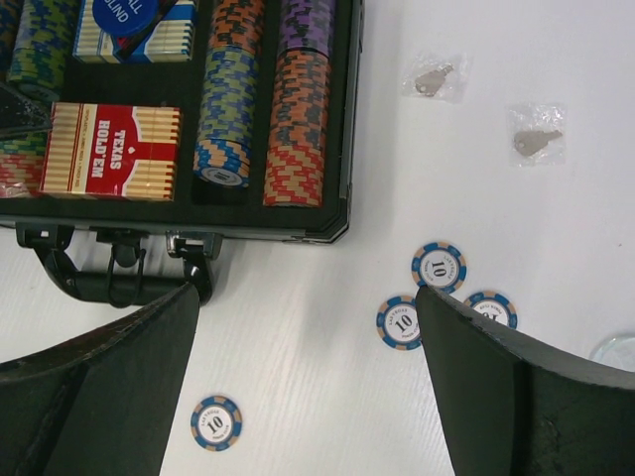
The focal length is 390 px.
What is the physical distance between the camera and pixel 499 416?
0.085 meters

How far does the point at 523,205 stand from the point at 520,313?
0.081 m

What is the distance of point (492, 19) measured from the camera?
0.315 metres

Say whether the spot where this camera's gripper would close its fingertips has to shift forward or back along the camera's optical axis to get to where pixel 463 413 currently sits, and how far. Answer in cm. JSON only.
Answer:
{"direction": "back", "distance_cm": 4.4}

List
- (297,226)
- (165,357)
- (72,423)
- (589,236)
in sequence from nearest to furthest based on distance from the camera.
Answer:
(72,423), (165,357), (297,226), (589,236)

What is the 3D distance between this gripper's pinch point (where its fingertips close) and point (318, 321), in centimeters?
15.4

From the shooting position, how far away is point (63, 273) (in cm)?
30.2

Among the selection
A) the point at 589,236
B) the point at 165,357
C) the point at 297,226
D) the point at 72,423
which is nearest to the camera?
the point at 72,423

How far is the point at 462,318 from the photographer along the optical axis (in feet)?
0.355

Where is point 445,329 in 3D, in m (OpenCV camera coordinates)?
(0.039, 0.027, 0.118)

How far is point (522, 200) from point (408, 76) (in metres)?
0.134

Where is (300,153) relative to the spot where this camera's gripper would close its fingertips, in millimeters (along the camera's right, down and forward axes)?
(-7, -76, 99)

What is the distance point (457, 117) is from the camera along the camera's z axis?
30.7cm

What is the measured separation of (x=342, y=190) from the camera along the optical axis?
25.7 cm

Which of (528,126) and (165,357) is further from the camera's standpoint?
(528,126)

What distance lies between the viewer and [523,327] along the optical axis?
27.8cm

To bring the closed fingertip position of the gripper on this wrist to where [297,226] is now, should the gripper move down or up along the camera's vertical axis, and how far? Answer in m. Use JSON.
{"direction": "up", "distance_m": 0.030}

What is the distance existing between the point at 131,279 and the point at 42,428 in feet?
0.838

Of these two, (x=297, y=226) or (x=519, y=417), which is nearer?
(x=519, y=417)

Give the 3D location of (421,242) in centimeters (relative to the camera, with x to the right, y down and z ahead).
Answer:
(7.9, 0.1, 29.6)

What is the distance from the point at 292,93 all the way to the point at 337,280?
0.139m

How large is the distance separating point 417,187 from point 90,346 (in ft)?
0.852

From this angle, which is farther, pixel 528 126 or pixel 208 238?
pixel 528 126

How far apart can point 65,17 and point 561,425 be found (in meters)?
0.389

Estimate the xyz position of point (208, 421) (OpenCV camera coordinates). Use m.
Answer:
(-0.084, 0.139, 0.297)

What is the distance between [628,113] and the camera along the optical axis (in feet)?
0.953

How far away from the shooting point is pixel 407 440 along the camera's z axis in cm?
27.7
